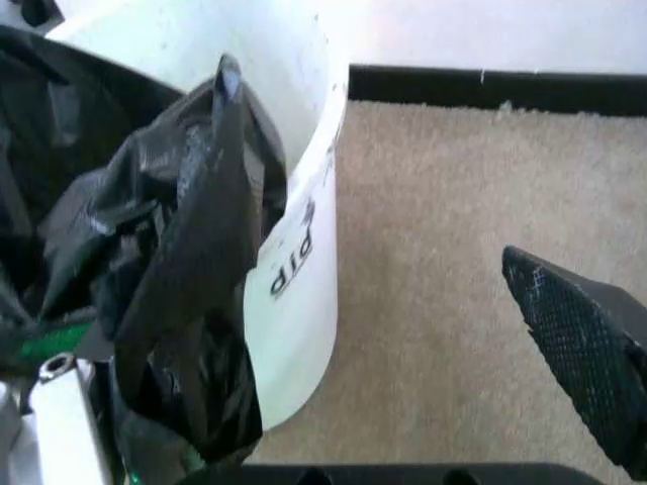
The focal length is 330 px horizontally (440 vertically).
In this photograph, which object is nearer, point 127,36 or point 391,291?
point 127,36

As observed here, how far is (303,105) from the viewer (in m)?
0.272

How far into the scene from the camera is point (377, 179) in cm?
50.3

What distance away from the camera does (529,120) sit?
515 mm

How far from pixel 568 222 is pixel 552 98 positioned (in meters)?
0.168

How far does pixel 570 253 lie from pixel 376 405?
11.39 inches

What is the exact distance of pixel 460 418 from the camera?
341mm

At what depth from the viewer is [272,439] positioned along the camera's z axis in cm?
35.3

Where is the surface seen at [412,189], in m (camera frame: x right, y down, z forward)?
(0.136, -0.059, 0.486)

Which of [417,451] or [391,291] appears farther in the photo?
[391,291]

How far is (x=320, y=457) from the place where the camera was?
1.119 feet

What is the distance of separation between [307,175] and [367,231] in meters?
0.316

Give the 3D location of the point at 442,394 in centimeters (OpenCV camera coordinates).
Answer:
(13.2, 12.5, 35.5)

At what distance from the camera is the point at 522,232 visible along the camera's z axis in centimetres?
43.0

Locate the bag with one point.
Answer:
[193, 263]

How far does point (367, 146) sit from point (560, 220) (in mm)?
282

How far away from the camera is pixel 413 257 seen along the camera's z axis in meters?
0.435

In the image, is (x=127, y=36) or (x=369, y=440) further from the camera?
(x=369, y=440)
